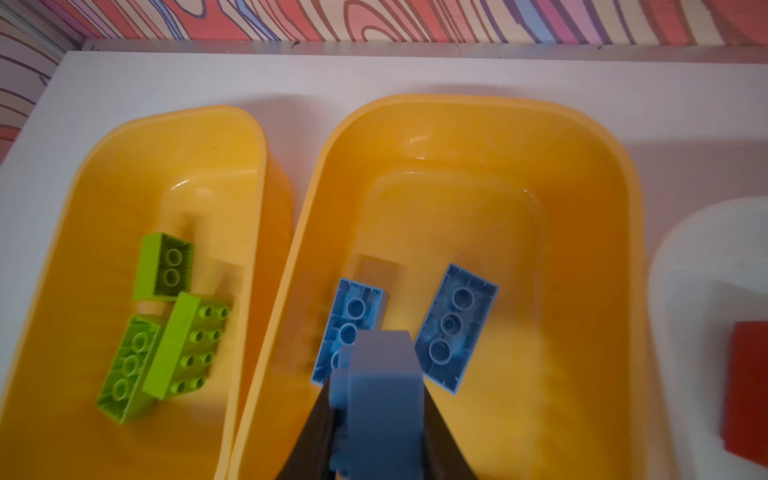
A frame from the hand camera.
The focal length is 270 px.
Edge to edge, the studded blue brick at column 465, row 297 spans 3 centimetres.
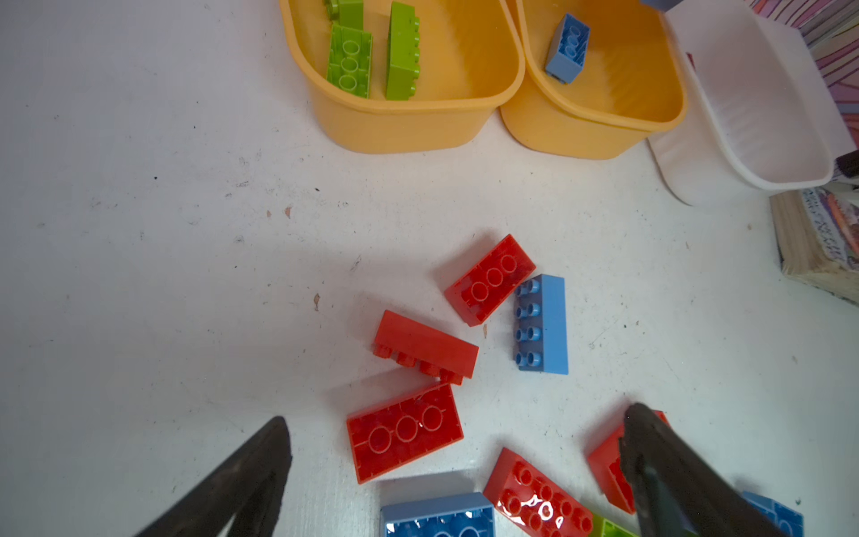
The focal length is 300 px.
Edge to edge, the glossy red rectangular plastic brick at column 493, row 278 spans 3 centimetres.
